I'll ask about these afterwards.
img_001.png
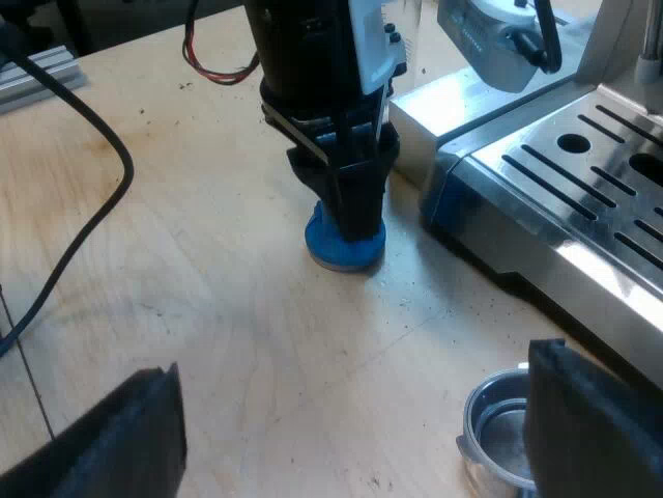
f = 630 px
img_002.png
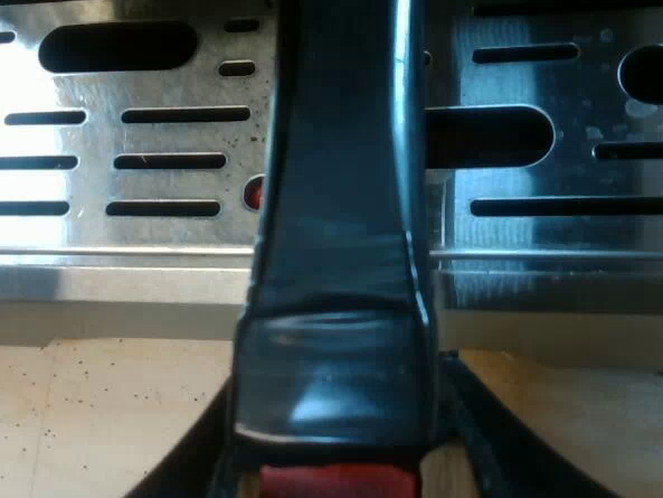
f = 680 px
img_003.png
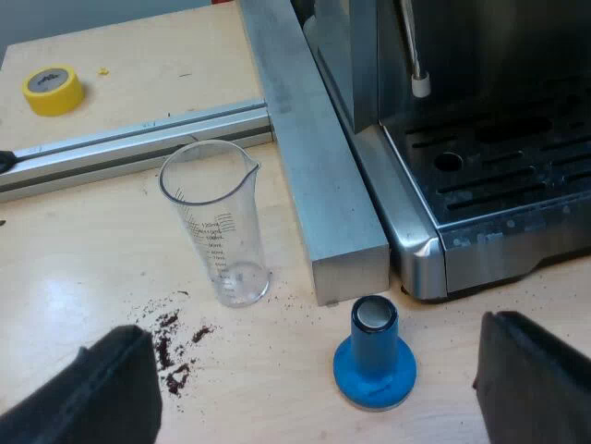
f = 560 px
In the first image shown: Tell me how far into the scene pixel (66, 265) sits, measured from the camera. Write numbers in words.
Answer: four hundred one millimetres
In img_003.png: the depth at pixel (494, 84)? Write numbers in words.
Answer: four hundred twenty-three millimetres
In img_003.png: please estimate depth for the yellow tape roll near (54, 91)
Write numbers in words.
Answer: five hundred sixty-three millimetres
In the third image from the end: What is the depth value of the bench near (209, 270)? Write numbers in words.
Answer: three hundred ninety-three millimetres
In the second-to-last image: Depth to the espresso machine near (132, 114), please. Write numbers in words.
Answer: two hundred twenty-two millimetres
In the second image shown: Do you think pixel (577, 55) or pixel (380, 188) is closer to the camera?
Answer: pixel (380, 188)
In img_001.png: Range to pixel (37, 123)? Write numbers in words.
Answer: five hundred eight millimetres
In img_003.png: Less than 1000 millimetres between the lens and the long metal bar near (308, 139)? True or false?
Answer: true
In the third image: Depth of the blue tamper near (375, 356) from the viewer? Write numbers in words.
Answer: three hundred thirteen millimetres
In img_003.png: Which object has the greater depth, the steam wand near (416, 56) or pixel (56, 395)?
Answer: the steam wand near (416, 56)
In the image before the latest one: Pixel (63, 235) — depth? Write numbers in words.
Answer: two hundred thirteen millimetres
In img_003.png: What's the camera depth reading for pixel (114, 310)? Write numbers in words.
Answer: four hundred nine millimetres
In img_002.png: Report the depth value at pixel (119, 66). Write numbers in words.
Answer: two hundred thirty-one millimetres
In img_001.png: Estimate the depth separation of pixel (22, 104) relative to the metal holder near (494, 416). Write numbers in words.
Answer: two hundred thirty-one millimetres
